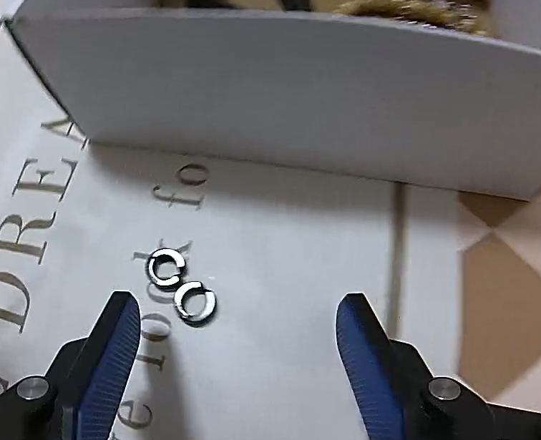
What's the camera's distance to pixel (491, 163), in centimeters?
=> 13.1 centimeters
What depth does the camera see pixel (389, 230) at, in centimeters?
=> 14.6 centimeters
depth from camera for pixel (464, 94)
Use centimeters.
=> 10.5 centimeters
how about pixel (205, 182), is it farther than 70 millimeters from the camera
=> yes
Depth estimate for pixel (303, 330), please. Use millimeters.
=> 135 millimeters
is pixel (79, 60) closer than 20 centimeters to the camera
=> yes
